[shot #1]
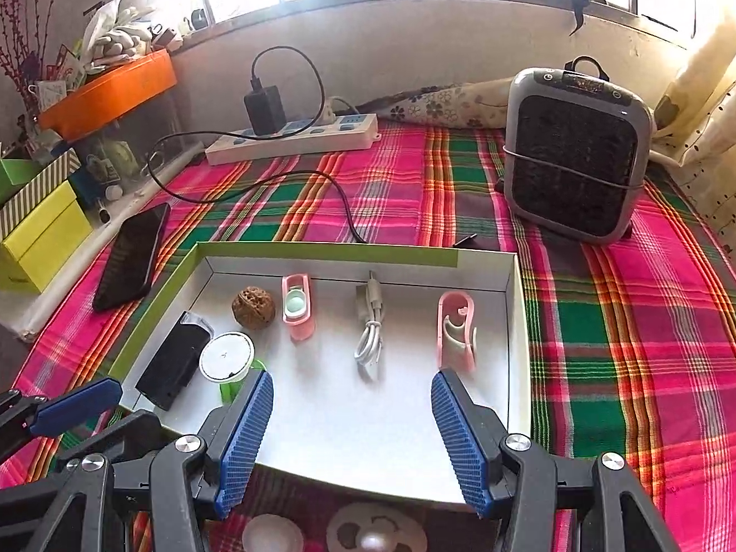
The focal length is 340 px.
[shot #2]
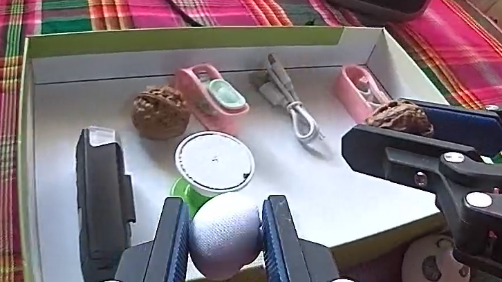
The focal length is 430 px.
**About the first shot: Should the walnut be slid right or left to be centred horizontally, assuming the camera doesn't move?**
right

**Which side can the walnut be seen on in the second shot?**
left

